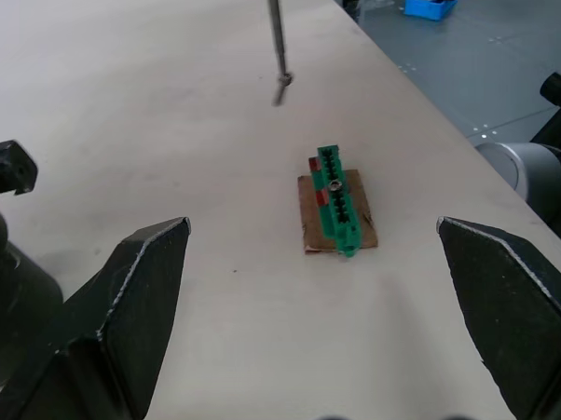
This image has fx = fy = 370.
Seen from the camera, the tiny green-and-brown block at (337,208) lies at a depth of 13.0 centimetres.
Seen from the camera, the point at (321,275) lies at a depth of 13.5 centimetres.
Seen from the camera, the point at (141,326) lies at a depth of 6.9 centimetres.
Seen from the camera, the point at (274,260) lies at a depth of 14.2 centimetres.
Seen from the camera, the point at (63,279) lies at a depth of 14.4 centimetres.
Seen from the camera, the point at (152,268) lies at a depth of 7.6 centimetres.
